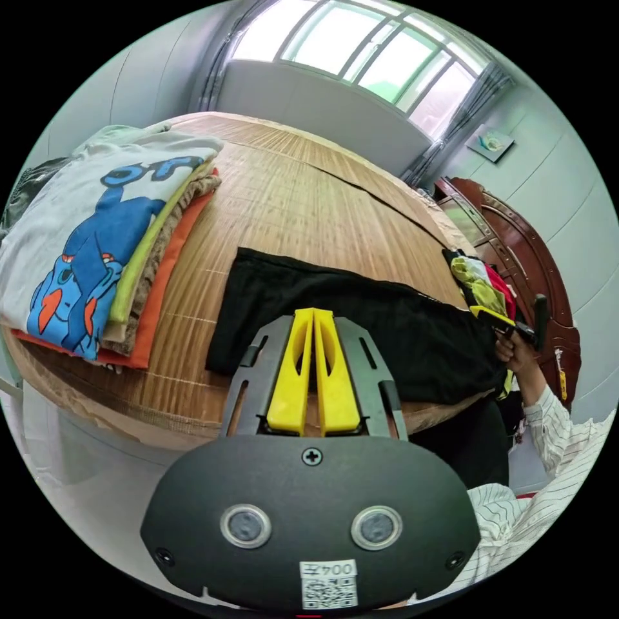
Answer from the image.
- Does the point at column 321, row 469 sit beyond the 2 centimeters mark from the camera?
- Yes.
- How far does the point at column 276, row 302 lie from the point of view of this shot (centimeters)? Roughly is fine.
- The camera is 27 centimeters from the point at column 276, row 302.
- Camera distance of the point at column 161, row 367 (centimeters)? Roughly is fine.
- Depth: 17 centimeters.
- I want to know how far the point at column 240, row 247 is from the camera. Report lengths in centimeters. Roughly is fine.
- That's 28 centimeters.
